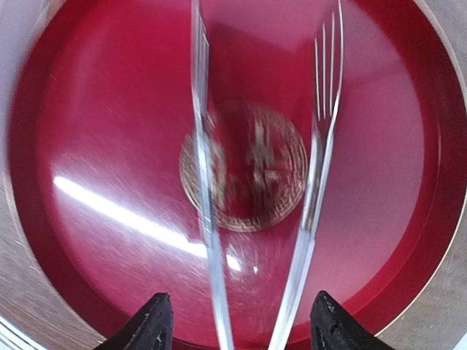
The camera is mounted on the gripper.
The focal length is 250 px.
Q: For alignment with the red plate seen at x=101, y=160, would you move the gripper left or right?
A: left
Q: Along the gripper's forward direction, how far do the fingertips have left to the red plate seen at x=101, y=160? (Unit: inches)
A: around 2.4 inches
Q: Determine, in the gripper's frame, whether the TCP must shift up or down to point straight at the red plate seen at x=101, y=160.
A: up
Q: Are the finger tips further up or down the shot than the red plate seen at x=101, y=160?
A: down
